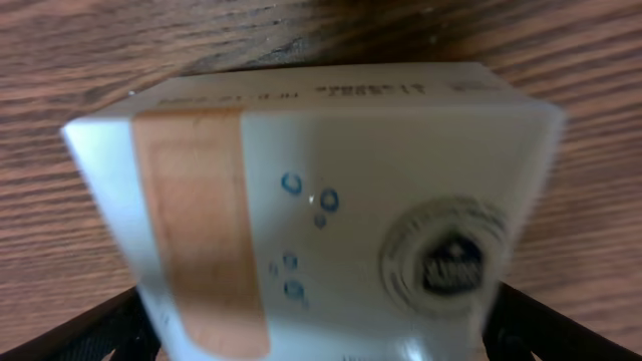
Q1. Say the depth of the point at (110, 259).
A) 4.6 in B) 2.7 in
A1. A)

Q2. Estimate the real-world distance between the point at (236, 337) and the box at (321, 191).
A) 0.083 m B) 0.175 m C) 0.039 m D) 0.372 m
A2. C)

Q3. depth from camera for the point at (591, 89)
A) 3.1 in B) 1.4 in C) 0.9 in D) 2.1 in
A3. A)

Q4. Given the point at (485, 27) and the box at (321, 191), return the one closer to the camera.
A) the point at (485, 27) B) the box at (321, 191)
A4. B)

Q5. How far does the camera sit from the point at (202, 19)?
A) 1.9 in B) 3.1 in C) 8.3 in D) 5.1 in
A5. B)

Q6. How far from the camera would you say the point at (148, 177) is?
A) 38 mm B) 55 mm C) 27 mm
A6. B)

